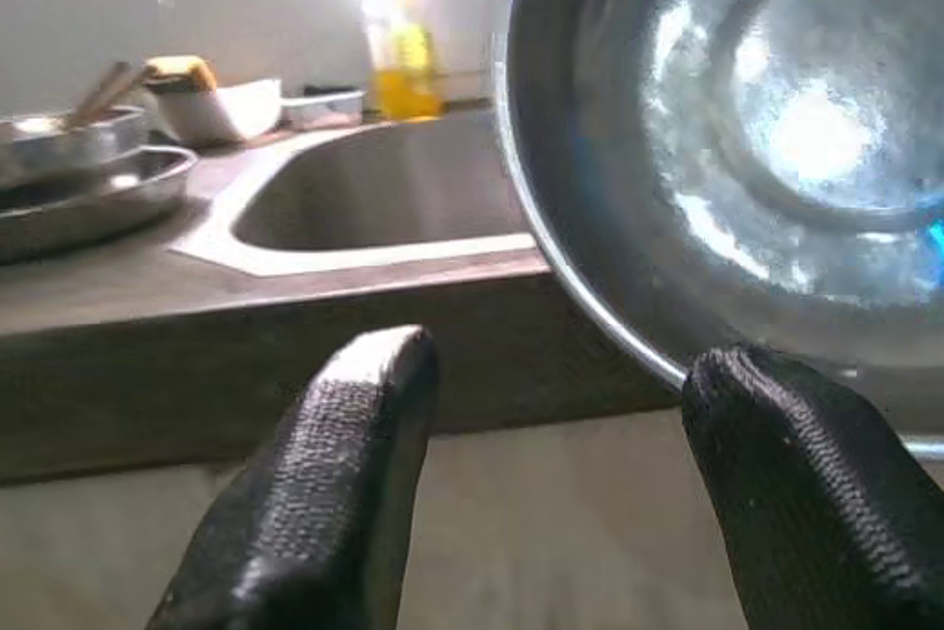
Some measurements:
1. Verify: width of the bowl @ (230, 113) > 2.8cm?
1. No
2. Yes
2
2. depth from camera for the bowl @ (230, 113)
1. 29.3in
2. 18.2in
1
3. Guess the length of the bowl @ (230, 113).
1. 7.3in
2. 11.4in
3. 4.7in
3
